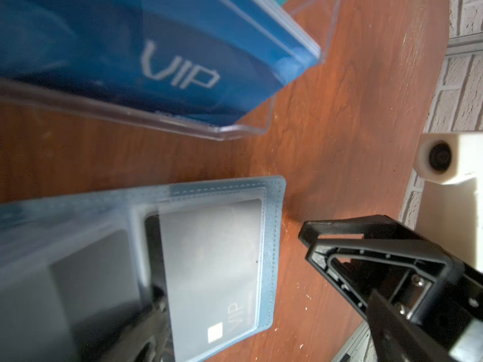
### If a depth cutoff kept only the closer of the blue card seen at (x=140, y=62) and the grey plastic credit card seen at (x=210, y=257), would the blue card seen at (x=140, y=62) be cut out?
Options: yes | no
no

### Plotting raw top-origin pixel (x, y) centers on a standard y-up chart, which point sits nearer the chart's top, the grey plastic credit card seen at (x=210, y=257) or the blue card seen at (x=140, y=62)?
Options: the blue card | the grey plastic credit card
the grey plastic credit card

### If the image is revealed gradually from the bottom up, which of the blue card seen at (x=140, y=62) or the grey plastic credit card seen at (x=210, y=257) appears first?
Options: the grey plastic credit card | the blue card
the grey plastic credit card

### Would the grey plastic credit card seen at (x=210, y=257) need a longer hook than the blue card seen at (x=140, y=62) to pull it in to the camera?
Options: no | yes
yes

